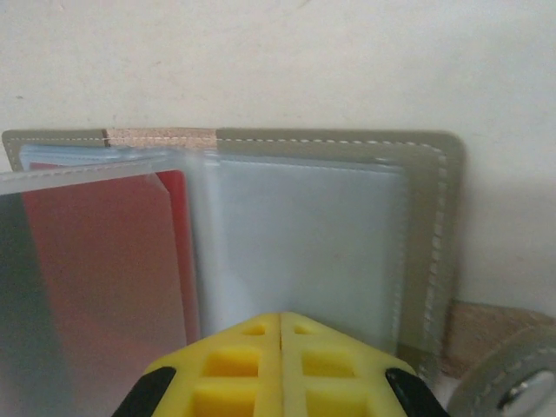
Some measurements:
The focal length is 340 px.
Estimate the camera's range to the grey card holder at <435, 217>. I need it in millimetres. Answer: 72 millimetres.
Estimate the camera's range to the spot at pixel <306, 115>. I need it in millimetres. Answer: 80 millimetres.
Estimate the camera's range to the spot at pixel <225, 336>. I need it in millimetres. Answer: 76 millimetres.
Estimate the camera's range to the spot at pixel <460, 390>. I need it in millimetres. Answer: 80 millimetres.
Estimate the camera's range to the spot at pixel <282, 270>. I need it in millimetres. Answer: 92 millimetres.
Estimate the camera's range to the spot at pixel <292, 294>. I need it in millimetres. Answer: 93 millimetres.
